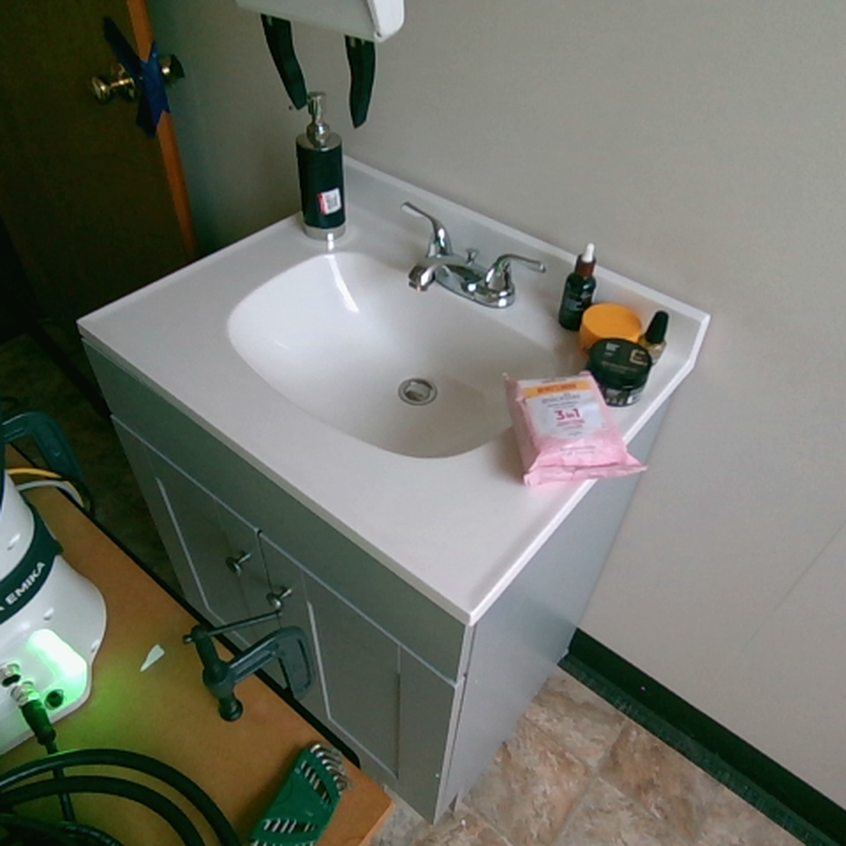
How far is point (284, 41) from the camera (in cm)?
72.7
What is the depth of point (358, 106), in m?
0.729
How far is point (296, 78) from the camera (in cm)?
76.3
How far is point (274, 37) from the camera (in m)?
0.731
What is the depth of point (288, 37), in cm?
72.9
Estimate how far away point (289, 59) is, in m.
0.743
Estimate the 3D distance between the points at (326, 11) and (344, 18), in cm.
2.1
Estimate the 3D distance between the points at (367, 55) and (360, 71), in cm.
1.6
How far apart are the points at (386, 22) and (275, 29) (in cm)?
15.3
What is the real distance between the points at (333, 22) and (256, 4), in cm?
10.2
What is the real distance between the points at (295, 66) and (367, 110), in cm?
9.5
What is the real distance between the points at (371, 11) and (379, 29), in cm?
1.6
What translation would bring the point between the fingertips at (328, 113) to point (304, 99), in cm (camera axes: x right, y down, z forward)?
-3.0, -2.3, 1.5
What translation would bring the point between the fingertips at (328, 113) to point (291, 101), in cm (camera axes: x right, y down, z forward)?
-4.2, -1.6, 0.5
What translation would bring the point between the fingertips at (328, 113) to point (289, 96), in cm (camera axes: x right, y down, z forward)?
-4.4, -2.0, 0.2
